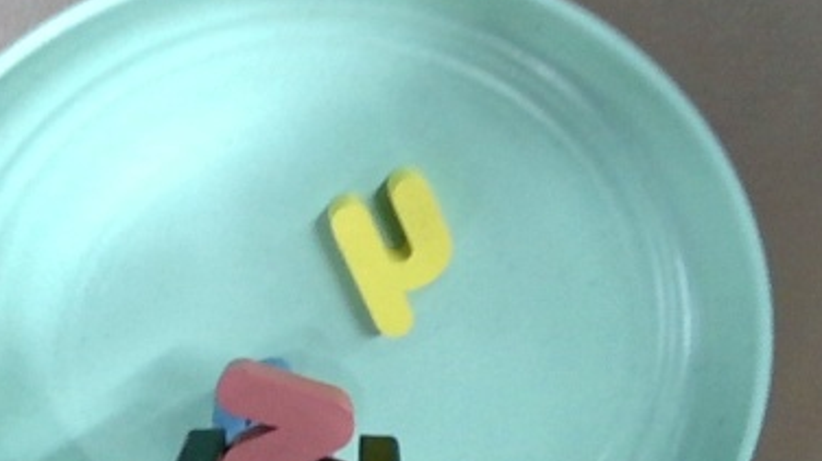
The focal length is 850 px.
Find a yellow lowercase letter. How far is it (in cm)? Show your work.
Pixel: (390, 258)
Edge pixels: (351, 276), (450, 228)
Size in pixels = sqrt((450 - 351)^2 + (276 - 228)^2) = 110 px
Physical size ≈ 2.4 cm
Depth = focal length * physical size / size in pixels = 850 * 2.4 / 110 = 18.5 cm
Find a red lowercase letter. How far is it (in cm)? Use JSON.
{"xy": [287, 442], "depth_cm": 14.7}
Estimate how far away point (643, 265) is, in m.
0.20
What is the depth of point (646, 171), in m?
0.18
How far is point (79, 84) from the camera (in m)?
0.17
